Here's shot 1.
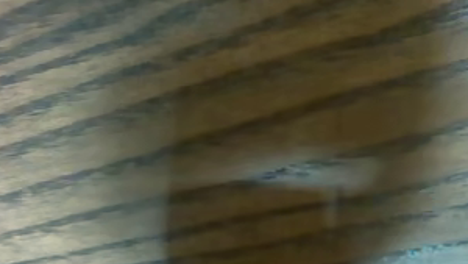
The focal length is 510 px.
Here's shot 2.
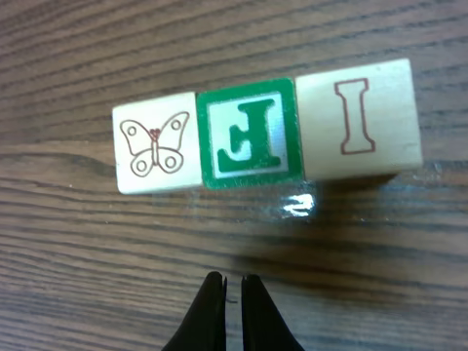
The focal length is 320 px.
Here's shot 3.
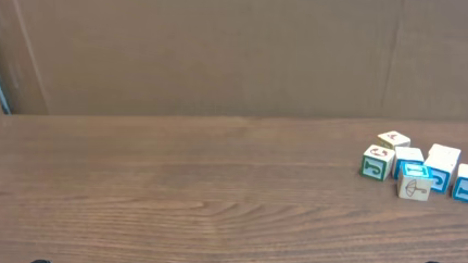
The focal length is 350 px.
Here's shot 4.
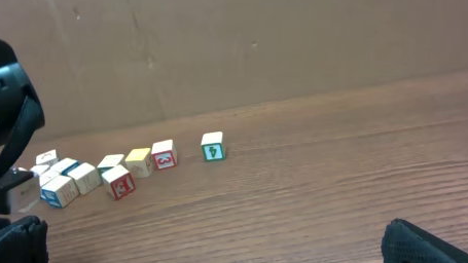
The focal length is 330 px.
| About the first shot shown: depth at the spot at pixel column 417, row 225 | 9.2 centimetres |
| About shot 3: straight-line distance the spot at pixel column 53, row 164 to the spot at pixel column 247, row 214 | 30.5 centimetres |
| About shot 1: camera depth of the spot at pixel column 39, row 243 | 10.8 centimetres |
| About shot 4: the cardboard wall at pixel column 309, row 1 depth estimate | 54.8 centimetres |
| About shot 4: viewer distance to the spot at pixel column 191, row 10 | 55.1 centimetres |
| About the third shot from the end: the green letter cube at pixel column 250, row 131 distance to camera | 9.2 centimetres |
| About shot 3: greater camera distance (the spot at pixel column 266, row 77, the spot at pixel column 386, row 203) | the spot at pixel column 266, row 77 |
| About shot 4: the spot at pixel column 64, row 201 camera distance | 45.2 centimetres |
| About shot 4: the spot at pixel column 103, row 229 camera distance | 39.8 centimetres |
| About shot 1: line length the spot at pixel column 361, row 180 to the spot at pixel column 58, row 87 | 5.7 centimetres |
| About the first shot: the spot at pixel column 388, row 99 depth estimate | 8.4 centimetres |
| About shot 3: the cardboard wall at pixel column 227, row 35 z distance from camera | 58.0 centimetres |
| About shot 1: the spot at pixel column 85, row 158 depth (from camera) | 9.9 centimetres |
